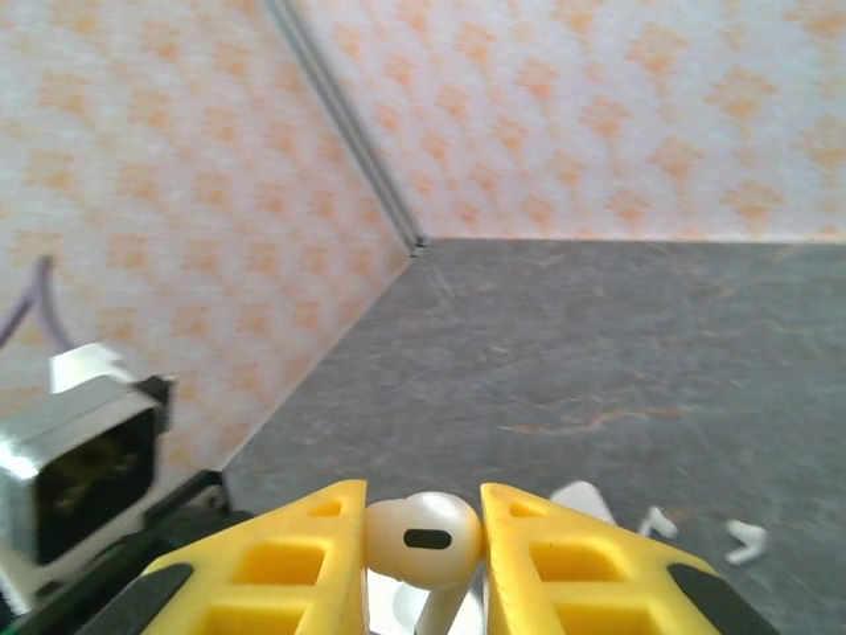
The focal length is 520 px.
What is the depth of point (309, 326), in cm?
88.3
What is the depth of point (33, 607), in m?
0.164
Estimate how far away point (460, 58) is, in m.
0.675
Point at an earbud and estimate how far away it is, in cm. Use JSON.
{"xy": [421, 536], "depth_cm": 8.2}
